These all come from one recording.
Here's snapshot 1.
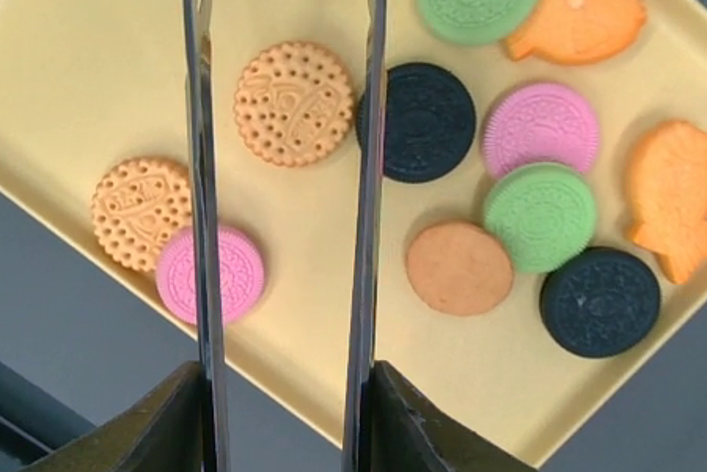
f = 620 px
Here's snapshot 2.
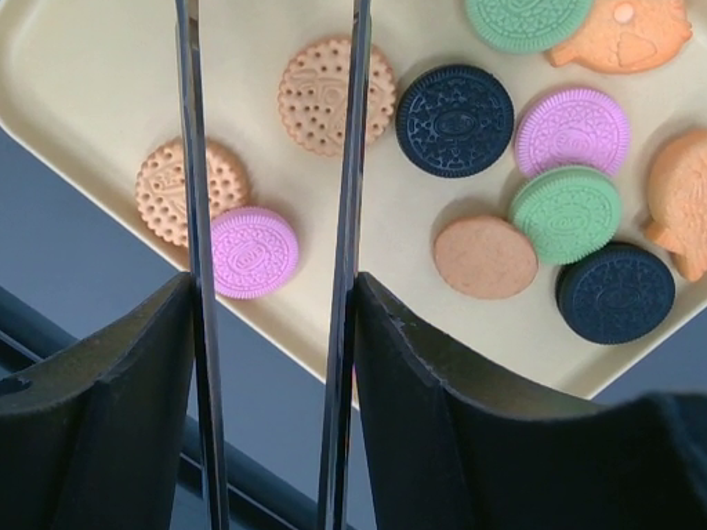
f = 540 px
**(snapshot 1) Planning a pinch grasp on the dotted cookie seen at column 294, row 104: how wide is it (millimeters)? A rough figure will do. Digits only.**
47

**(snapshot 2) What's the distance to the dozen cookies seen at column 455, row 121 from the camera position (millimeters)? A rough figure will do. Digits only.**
214

